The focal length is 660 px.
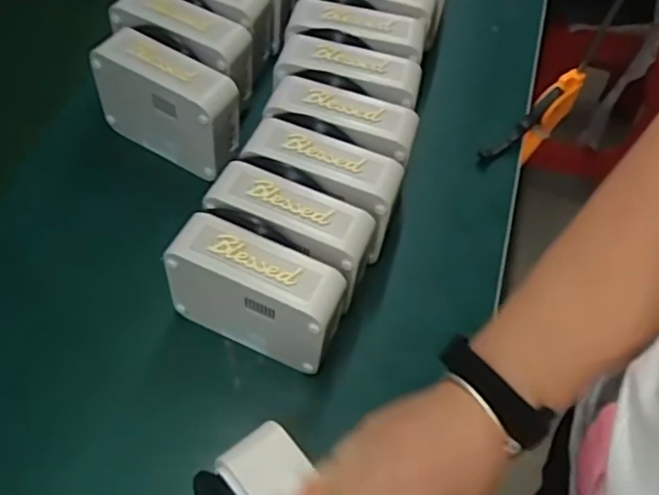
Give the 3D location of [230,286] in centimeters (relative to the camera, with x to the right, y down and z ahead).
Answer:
(-6.8, 2.7, 46.0)

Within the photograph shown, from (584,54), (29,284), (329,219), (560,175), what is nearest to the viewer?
(329,219)

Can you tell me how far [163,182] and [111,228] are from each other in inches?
3.42

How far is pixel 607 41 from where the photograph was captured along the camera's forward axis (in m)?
1.176

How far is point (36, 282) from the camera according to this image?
69.9 cm

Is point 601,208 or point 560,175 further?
point 560,175

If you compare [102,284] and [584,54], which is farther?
[584,54]

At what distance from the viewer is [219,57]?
0.570 meters

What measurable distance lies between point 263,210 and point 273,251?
0.035 m

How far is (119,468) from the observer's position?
75.0cm

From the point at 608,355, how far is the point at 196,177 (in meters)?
0.393

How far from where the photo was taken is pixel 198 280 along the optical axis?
47.3cm

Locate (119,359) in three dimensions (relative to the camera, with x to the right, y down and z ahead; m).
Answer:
(-0.233, 0.124, 0.735)

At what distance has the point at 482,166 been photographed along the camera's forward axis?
0.658 meters

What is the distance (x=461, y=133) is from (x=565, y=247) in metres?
0.320

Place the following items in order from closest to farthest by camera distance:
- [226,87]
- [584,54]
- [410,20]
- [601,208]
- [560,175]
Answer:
[601,208] → [226,87] → [410,20] → [584,54] → [560,175]

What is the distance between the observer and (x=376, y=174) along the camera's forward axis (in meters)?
0.512

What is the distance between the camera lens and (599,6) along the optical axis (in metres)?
1.131

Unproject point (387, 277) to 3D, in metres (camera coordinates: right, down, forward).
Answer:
(0.050, 0.026, 0.573)

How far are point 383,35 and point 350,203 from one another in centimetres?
18.7

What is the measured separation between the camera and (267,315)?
473 millimetres

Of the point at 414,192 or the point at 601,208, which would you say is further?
the point at 414,192

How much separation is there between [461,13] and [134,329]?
1.657 ft
